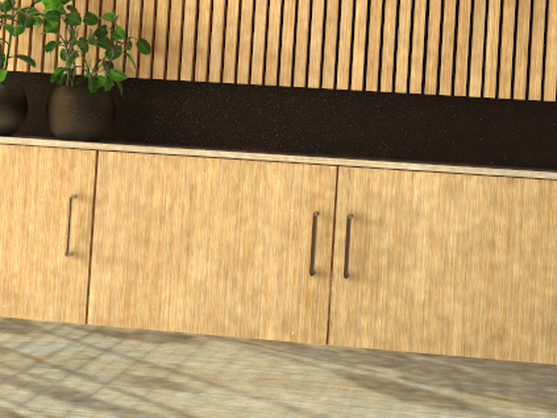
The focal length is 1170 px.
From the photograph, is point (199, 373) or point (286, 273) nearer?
point (199, 373)

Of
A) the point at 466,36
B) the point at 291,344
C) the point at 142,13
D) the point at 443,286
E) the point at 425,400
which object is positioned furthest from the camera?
the point at 142,13

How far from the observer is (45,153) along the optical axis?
19.7 feet

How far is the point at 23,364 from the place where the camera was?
2.21 m

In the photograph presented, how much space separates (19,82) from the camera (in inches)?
270

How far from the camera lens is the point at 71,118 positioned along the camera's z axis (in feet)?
20.1

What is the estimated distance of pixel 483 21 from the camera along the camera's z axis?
6.27 m

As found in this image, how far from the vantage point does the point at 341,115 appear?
6.61 meters

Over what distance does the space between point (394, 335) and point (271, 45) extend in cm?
175

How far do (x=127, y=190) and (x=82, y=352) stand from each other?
3.65 metres

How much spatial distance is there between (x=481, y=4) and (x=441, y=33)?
1.06 ft

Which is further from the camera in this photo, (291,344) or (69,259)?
(69,259)

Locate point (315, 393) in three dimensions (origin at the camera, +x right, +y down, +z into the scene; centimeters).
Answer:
(7, 33, 213)

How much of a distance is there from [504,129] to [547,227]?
950mm

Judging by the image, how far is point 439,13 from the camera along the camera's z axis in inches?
248

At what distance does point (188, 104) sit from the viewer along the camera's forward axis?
22.0 feet

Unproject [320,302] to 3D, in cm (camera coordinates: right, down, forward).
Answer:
(21, 46, 587)

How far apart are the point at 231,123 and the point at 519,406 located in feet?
15.4

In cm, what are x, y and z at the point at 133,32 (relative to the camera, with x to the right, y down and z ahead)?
(-82, -100, 653)

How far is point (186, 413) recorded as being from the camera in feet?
6.31

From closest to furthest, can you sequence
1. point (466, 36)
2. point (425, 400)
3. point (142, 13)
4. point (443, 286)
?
point (425, 400) < point (443, 286) < point (466, 36) < point (142, 13)

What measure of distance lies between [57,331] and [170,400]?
2.09 feet

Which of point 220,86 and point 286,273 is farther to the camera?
point 220,86
